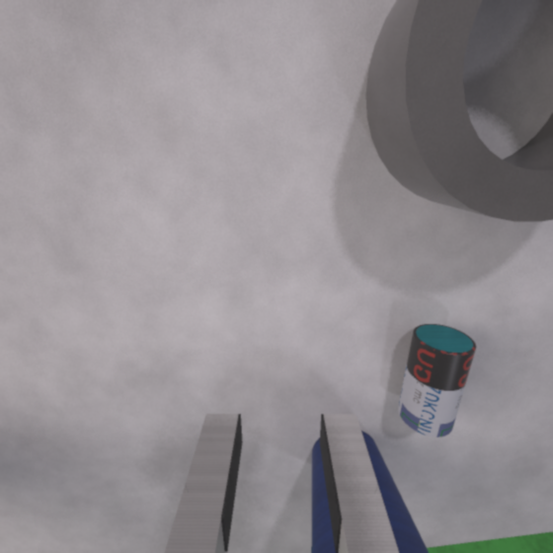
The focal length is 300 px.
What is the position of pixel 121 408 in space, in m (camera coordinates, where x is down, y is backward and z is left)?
(0.097, -0.217, 0.113)

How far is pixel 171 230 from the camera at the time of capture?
0.553 ft

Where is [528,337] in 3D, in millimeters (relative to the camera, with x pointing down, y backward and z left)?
(40, -193, -165)

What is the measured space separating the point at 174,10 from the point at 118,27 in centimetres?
2.7

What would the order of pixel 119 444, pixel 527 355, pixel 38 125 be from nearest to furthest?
pixel 38 125 < pixel 527 355 < pixel 119 444

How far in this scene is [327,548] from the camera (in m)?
0.157

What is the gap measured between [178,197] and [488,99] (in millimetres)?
164

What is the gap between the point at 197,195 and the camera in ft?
0.530

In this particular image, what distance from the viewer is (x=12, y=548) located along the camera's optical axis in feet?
0.919

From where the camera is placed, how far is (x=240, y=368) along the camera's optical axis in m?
0.204

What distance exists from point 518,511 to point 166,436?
0.307 metres

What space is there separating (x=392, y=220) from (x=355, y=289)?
45 mm

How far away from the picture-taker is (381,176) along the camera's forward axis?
158 millimetres

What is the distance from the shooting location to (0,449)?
23.3 centimetres

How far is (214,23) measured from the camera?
0.440ft

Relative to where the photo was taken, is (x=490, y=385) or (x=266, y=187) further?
(x=490, y=385)

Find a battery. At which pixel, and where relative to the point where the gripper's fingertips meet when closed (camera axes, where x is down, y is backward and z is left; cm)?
(435, 378), offset (1.6, -8.5, -8.9)

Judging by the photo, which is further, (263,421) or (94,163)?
(263,421)
